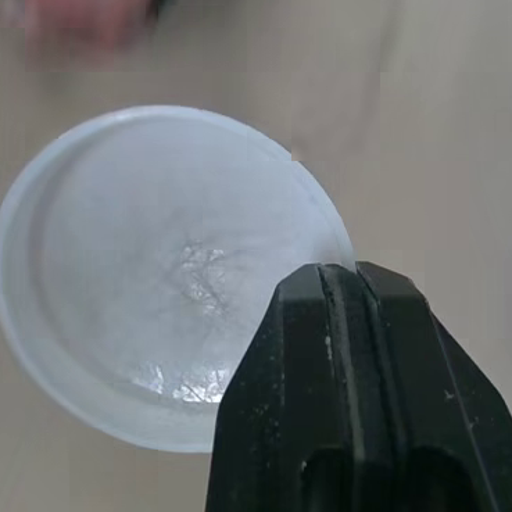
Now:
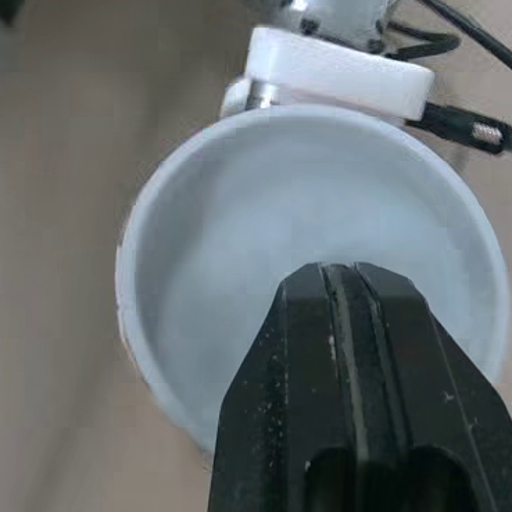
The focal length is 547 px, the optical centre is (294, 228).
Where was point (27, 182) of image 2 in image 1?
out of view
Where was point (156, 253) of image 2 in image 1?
moved
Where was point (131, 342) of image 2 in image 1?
moved
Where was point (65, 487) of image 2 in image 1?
out of view
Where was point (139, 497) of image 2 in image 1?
out of view
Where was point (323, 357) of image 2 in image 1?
on the gripper
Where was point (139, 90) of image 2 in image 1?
out of view
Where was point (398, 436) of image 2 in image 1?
on the gripper
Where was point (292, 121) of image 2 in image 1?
moved
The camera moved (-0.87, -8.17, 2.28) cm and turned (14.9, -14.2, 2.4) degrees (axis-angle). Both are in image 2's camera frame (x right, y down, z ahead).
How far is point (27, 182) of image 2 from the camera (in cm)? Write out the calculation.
Same point in image 1: out of view, so can't triangulate
Depth ~ 23.2 cm
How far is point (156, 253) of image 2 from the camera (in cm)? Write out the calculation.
Same point in image 1: it moved, so can't triangulate
Depth ~ 9.2 cm
